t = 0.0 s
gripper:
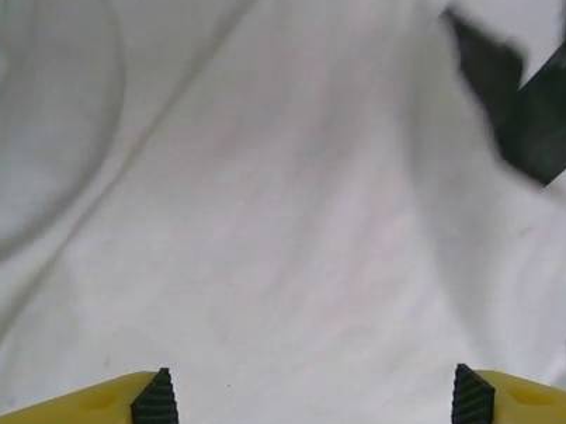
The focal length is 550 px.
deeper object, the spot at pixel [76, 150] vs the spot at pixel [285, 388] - the spot at pixel [285, 388]
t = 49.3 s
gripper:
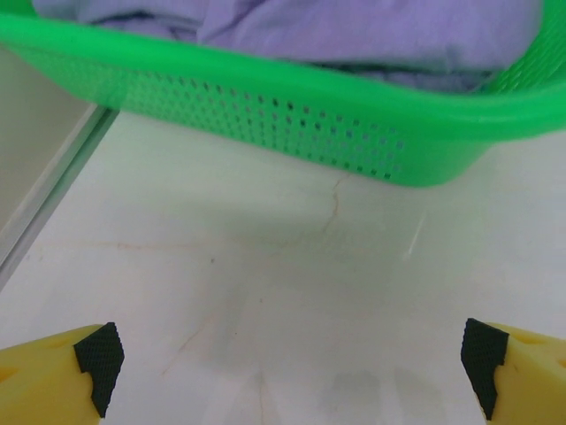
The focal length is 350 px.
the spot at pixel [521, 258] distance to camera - 16.8 cm
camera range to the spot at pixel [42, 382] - 6.7 cm
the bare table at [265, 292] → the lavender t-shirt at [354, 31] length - 13.2 cm
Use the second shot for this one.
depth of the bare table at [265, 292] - 18.1 cm
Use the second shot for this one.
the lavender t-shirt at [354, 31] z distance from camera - 15.7 cm
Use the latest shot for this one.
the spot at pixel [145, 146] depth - 24.4 cm
